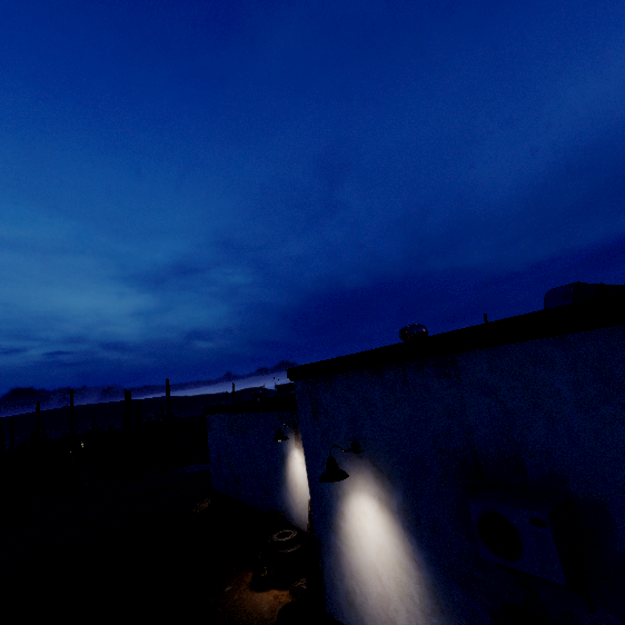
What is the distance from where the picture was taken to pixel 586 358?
3.19 meters

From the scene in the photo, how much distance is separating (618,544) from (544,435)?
924 millimetres

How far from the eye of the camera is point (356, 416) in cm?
577

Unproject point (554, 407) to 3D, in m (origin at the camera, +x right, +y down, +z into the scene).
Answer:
(2.30, 0.91, 3.42)

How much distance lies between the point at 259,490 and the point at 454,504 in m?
9.48

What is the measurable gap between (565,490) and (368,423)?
8.59ft

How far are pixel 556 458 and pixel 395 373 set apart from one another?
6.75 ft

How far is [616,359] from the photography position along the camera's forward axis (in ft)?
9.90

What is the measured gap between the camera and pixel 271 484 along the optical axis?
11.6 meters

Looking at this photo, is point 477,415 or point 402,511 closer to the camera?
point 477,415

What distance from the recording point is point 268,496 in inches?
465

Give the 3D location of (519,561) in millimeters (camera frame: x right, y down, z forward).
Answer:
(1885, 2257, 3338)

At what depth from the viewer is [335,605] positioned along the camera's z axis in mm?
6345

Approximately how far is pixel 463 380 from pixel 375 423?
1.70 metres

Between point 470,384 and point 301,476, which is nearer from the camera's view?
point 470,384

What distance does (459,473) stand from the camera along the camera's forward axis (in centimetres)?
428

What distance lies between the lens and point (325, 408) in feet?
21.2

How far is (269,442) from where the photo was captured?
1168 centimetres

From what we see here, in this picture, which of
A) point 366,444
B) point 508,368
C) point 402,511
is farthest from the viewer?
point 366,444

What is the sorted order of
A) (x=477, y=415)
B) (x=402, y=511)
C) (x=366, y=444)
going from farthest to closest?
1. (x=366, y=444)
2. (x=402, y=511)
3. (x=477, y=415)

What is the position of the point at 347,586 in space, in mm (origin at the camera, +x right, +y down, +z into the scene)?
(578, 4496, 6061)

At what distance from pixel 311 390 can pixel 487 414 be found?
343 centimetres

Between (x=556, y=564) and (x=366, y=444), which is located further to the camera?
(x=366, y=444)
